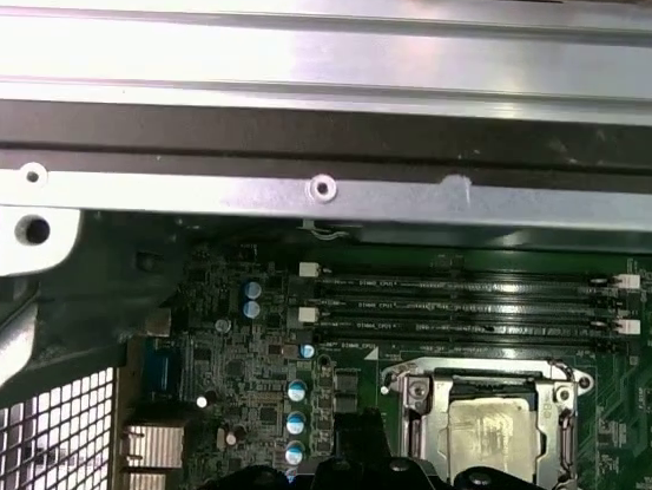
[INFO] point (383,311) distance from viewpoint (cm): 22.4
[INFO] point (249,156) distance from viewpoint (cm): 8.1
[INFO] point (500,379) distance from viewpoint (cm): 22.0
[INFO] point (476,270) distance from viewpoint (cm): 22.6
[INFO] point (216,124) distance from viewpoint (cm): 8.0
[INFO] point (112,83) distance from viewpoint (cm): 26.2
